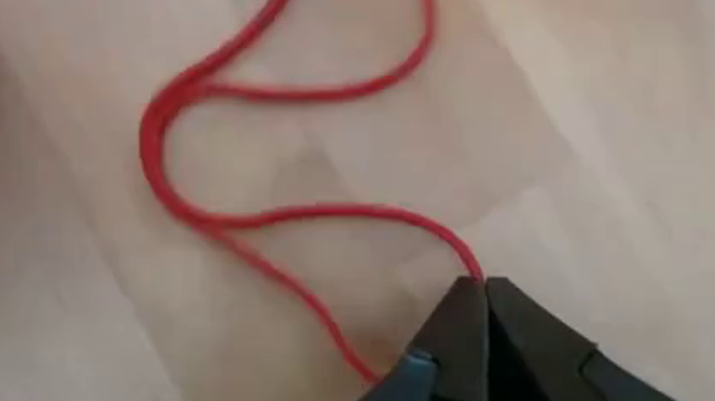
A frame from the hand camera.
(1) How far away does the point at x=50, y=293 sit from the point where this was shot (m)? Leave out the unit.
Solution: 0.115
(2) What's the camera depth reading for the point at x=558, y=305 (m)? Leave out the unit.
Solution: 0.113
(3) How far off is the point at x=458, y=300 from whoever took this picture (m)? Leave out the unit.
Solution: 0.092
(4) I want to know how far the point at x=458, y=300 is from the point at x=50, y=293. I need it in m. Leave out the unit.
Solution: 0.080
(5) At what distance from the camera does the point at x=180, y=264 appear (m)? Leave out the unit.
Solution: 0.116
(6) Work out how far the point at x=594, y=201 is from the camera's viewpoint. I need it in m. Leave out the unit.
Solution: 0.117
